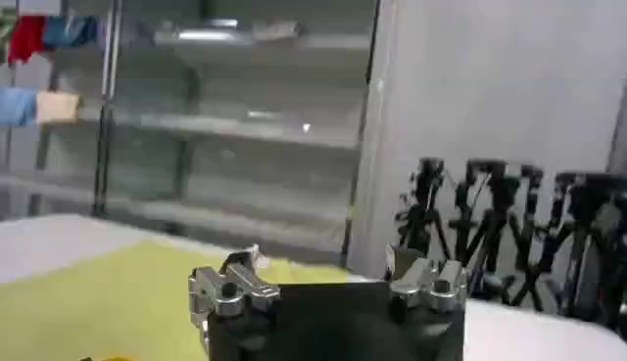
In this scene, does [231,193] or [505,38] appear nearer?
[505,38]

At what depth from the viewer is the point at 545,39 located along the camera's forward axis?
3.167 ft

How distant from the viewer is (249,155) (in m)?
1.338

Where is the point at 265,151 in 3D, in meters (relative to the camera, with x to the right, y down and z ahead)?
(-0.208, -0.142, 1.317)

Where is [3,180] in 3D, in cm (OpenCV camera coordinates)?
(-138.5, -3.0, 141.8)

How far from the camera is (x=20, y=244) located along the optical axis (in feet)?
1.531

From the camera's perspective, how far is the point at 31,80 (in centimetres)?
146.5

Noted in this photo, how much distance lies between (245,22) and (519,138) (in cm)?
108.3

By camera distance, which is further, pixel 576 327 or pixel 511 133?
pixel 511 133

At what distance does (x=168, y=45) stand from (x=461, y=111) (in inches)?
45.45

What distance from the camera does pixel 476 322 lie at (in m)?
0.406

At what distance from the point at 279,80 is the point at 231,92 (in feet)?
0.709

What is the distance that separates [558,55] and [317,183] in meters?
0.871

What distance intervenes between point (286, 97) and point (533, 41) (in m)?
0.844

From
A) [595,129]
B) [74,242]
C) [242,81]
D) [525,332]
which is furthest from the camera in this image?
[242,81]

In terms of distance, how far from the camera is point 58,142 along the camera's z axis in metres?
1.469

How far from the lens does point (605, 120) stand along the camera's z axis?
3.070 feet

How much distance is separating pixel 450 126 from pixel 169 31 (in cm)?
115.2

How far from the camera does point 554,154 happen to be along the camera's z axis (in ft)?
3.212

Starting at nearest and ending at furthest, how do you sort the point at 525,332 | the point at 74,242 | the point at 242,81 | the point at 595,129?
the point at 525,332
the point at 74,242
the point at 595,129
the point at 242,81

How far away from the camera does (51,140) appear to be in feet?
4.847

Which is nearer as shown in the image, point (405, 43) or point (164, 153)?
point (405, 43)

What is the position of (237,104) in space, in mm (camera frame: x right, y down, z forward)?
(-332, -341, 1348)
